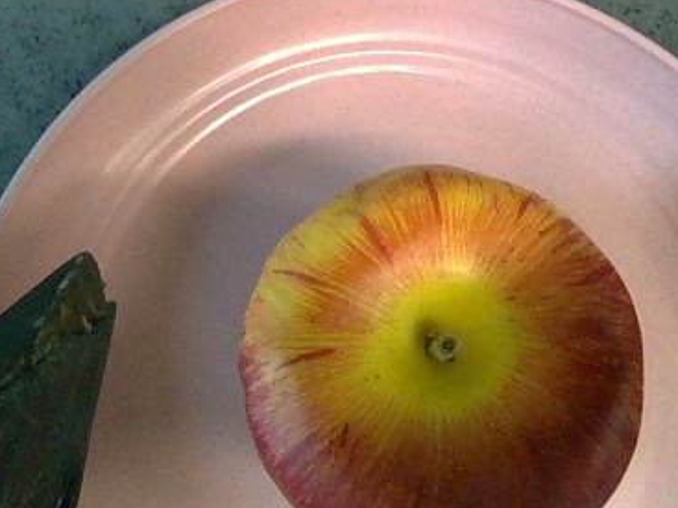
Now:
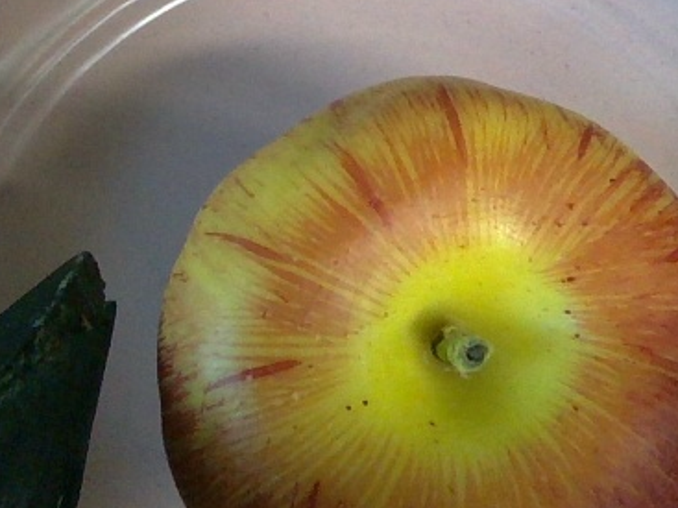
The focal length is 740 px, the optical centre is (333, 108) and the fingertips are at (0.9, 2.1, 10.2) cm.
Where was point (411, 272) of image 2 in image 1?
[406, 293]
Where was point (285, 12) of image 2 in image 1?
[324, 113]
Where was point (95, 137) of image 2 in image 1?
[182, 211]
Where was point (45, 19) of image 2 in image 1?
[146, 125]
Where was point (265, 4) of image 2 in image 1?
[309, 108]
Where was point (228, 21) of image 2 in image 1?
[281, 121]
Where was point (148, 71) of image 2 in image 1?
[222, 160]
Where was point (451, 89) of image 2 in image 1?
[433, 174]
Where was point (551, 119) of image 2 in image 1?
[501, 192]
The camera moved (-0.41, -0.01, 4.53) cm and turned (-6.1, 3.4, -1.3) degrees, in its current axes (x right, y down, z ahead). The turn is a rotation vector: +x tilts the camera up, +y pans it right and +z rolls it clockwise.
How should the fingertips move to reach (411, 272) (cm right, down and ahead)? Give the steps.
In image 1: (406, 293)
Lens distortion: small
With the camera's turn undone = (406, 293) rotated by (6.1, -3.4, 1.3) degrees = (358, 212)
Parallax in y = 212 - 272 = -60 px
Pixels from centre = 212 - 108 = 104 px
Depth = (focal length · move down - pixels from centre · move ahead) / parallax = (740 · (-0.01) - 104 · 4.53) / (-60) = (-7.4 - 471.12) / (-60) = -478.52 / (-60) = 8.0 cm
Right of the camera = (x - centre x) · depth / focal length = (411 - 333) · 8.0 / 740 = 0.8 cm
Down from the camera = (y - centre y) · depth / focal length = (272 - 108) · 8.0 / 740 = 1.8 cm
Offset = (right, down, depth) - fingertips = (0.8, 1.8, 8.0) - (0.9, 2.1, 10.2) = (-0.1, -0.3, -2.2) cm
If I closed now, would that point be between the fingertips? maybe
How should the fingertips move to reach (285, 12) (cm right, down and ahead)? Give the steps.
In image 1: (324, 113)
Lens distortion: small
With the camera's turn undone = (324, 113) rotated by (6.1, -3.4, 1.3) degrees = (281, 33)
Parallax in y = 33 - 12 = 21 px
Pixels from centre = 33 - 108 = -75 px
Depth = (focal length · move down - pixels from centre · move ahead) / parallax = (740 · (-0.01) - (-75) · 4.53) / 21 = (-7.4 - (-339.75)) / 21 = 332.35 / 21 = 15.8 cm
Right of the camera = (x - centre x) · depth / focal length = (285 - 333) · 15.8 / 740 = -1.0 cm
Down from the camera = (y - centre y) · depth / focal length = (12 - 108) · 15.8 / 740 = -2.0 cm
Offset = (right, down, depth) - fingertips = (-1.0, -2.0, 15.8) - (0.9, 2.1, 10.2) = (-1.9, -4.1, 5.6) cm
If I closed now, would that point be between the fingertips? no
